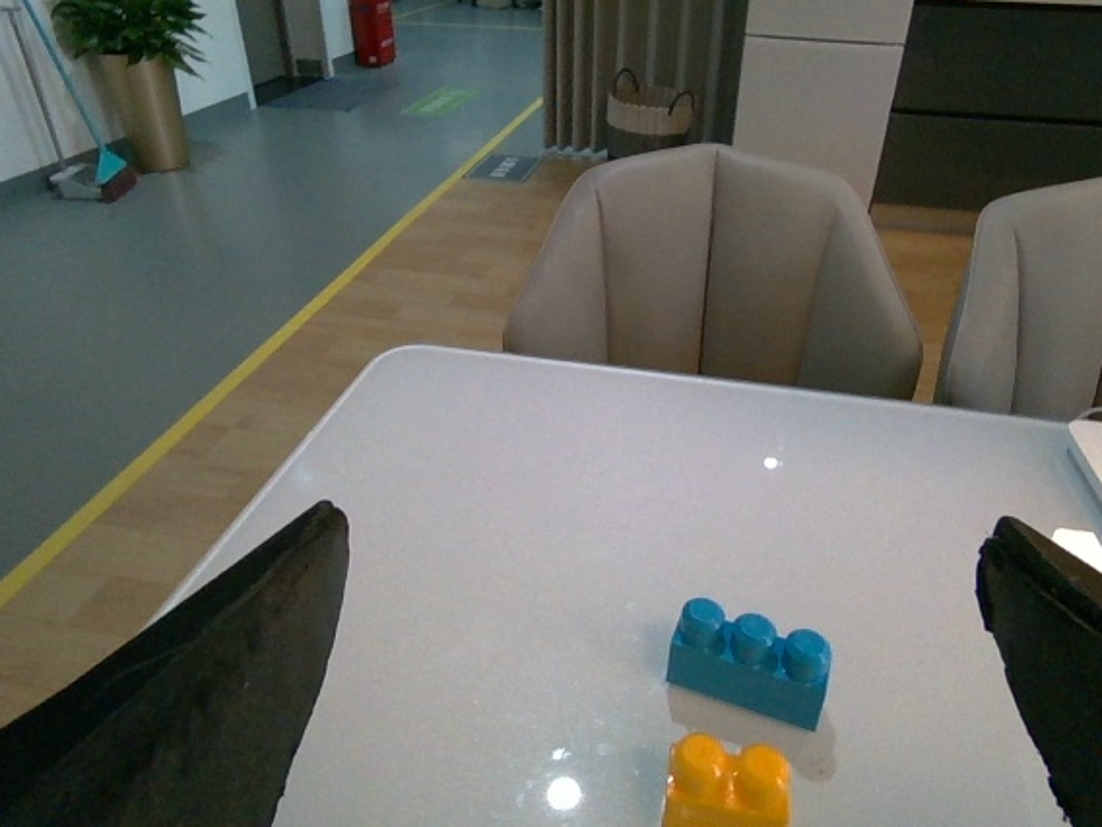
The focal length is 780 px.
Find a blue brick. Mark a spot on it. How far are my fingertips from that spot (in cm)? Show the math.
Where the fingertips would meet: pixel (658, 535), depth ~ 10.2 cm
Blue brick: pixel (749, 666), depth ~ 44.9 cm
Ahead = object depth - fingertip depth = 44.9 - 10.2 = 34.7 cm
Right of the fingertips ~ 8.4 cm
Down from the fingertips ~ 15.0 cm
Distance = sqrt(ahead**2 + right**2 + down**2) = sqrt(34.7**2 + 8.4**2 + 15.0**2) = 38.7 cm
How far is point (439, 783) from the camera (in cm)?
43.3
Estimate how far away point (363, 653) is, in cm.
51.0
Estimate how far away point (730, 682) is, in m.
0.463
